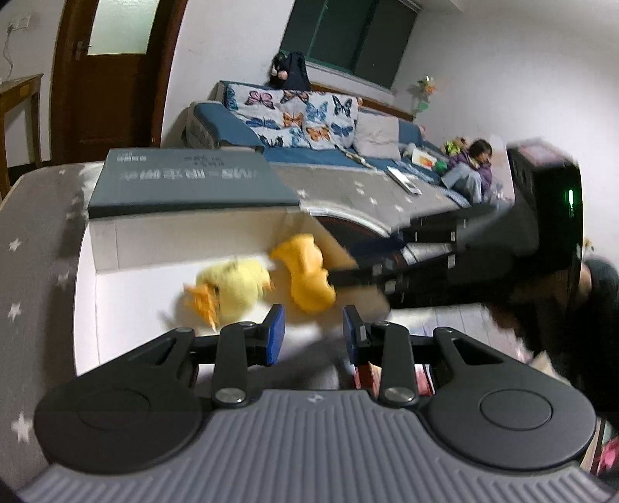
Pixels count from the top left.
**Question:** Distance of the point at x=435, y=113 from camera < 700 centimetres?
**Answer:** yes

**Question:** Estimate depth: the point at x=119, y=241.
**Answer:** ~26.1 centimetres

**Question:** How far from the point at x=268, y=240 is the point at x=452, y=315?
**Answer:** ~29.4 centimetres

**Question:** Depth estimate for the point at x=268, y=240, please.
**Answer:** ~38.1 centimetres

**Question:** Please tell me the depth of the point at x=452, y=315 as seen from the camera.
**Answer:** ~39.7 centimetres

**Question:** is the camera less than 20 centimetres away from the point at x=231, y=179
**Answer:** no

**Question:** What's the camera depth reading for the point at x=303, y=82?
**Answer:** ~199.3 centimetres

